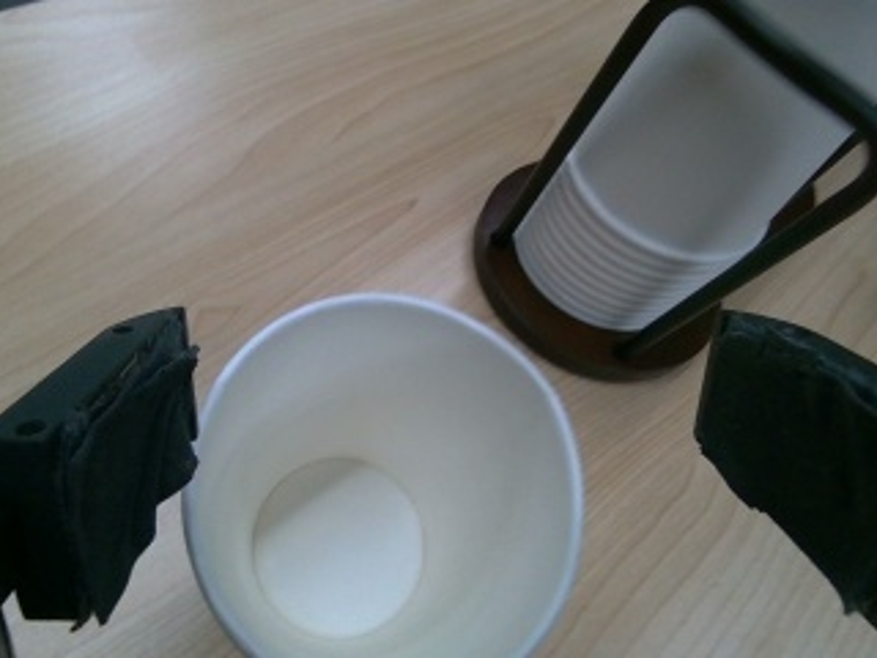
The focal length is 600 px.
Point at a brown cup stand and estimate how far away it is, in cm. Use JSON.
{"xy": [598, 352], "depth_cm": 22.4}
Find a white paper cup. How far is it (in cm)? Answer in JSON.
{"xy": [385, 500], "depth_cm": 19.4}
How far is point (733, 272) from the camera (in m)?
0.17
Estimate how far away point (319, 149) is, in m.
0.27
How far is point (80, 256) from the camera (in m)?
0.22
